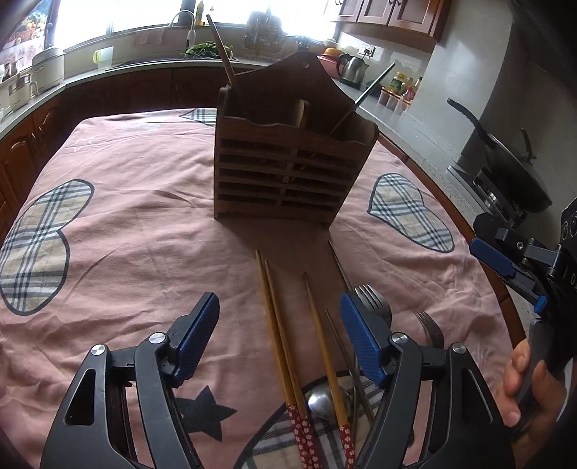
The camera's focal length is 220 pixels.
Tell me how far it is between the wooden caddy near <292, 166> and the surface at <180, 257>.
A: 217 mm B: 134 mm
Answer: B
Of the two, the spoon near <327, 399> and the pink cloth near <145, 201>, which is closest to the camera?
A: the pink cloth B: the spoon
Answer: B
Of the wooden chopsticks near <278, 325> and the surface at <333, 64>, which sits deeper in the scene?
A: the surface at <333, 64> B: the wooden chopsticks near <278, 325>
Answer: A
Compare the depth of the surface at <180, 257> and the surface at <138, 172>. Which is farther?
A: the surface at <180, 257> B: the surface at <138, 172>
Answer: B
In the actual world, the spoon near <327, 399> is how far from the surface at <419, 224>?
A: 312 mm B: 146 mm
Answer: A
